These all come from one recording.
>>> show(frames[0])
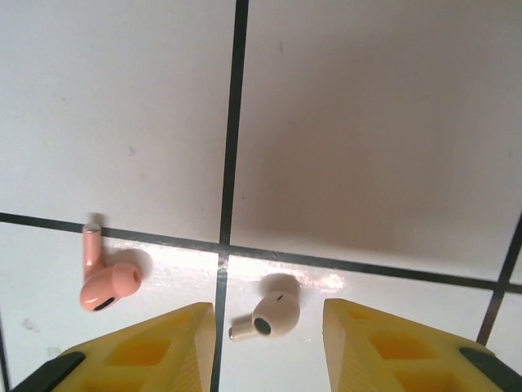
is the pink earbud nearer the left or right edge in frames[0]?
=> Left
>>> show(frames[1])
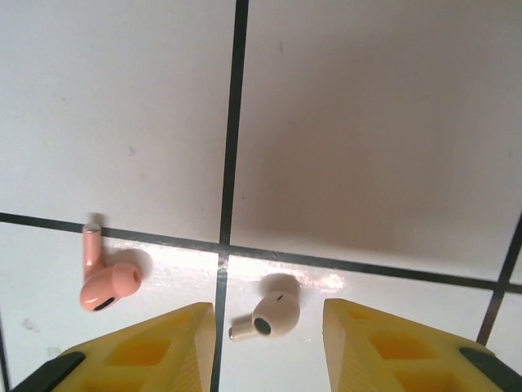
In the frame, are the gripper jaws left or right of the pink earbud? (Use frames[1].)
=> Right
